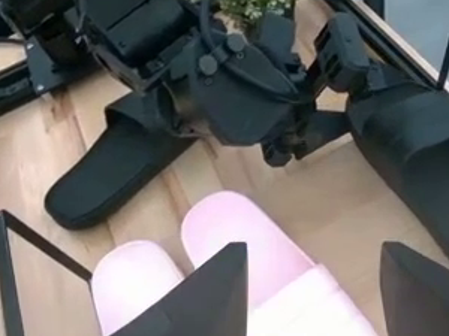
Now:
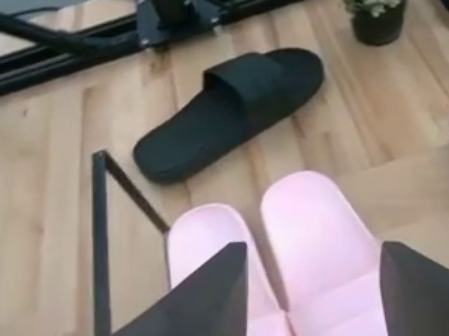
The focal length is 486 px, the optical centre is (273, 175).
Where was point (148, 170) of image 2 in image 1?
[65, 218]
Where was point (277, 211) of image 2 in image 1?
[197, 236]
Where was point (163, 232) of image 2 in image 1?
[87, 278]
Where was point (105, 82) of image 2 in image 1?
[5, 135]
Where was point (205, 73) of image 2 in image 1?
[106, 110]
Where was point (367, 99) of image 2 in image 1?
hidden
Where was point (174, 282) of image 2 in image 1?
[104, 330]
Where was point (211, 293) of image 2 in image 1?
on the gripper
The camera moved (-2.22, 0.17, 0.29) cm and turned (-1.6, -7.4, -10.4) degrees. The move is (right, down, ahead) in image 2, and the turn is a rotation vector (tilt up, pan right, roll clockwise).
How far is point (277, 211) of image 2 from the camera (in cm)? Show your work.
Match in image 1: (197, 236)
Lens distortion: small
With the camera's turn undone = (197, 236) rotated by (1.6, 7.4, 10.4) degrees = (252, 213)
Disparity in x = 252 − 277 = -25 px
Pixels from centre = 252 − 273 = -21 px
Depth = (focal length × move right − pixels from centre × move ahead) / disparity = (486 × (-2.22) − (-21) × 0.29) / (-25) = (-1078.92 − (-6.09)) / (-25) = -1072.83 / (-25) = 42.9 cm
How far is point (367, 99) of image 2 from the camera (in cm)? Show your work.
Match in image 1: hidden, so can't triangulate
Depth ≈ 59.2 cm
